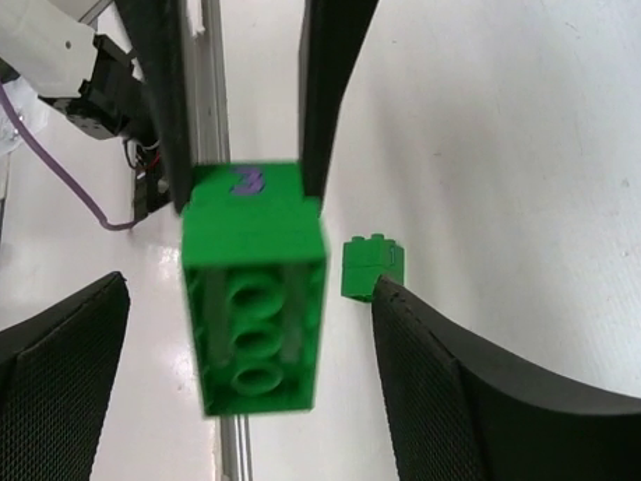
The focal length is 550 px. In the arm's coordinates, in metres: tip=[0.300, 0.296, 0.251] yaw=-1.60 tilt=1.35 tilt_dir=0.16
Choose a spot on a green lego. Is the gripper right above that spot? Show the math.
Green lego: pixel (253, 252)
Spot straight below the gripper: (524, 374)
Error right in the image ≈ 0.021 m, after correcting for the viewing angle (in raw pixels, the point is left of the landing spot)
Error up in the image ≈ 0.000 m
Image right, in the arm's axes = (cos(yaw), sin(yaw)) = (cos(-1.60), sin(-1.60)) = (-0.029, -1.000)
Image up, in the arm's axes = (-sin(yaw), cos(yaw)) = (1.000, -0.029)
Move = error right * image right + error up * image up = 0.021 * (-0.029, -1.000) + 0.000 * (1.000, -0.029) = (-0.001, -0.021) m
Target = tip + move = (0.300, 0.296) + (-0.001, -0.021) = (0.299, 0.275) m
Length of the move = sqrt((-0.001)^2 + (-0.021)^2) = 0.021 m
Lined up (within 0.02 m)? 0.021 >= 0.02, so no
